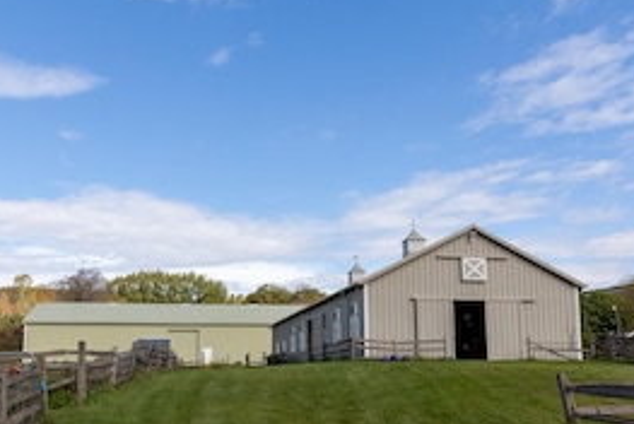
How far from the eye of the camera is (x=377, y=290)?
28.7m

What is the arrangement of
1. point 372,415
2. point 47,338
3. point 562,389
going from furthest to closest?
1. point 47,338
2. point 372,415
3. point 562,389

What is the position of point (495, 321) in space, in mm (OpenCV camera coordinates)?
(7610, 4901, 28986)

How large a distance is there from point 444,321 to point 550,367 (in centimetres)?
642

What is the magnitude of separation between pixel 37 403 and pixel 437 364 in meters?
15.2

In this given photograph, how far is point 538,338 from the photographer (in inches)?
1146

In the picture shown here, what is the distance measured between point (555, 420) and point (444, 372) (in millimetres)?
7554

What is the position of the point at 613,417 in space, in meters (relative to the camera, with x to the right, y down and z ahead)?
(3.80, 2.70, 8.61)

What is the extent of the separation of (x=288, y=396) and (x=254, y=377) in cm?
498

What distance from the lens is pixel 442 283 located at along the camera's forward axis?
29.0m

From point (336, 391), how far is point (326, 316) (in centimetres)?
1698

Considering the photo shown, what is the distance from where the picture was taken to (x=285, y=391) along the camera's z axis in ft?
61.6

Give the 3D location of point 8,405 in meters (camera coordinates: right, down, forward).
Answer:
(-4.52, 2.88, 9.43)

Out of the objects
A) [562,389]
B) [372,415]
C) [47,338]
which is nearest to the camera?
[562,389]

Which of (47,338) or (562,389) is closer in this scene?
(562,389)

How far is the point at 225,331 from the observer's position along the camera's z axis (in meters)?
49.3

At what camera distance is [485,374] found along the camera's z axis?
20157mm

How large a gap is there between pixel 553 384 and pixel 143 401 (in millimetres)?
10963

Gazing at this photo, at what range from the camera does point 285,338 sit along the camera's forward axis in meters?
46.1

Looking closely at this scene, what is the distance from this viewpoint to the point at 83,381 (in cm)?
1623

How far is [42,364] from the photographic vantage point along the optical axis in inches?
510

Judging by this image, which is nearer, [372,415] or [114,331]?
[372,415]
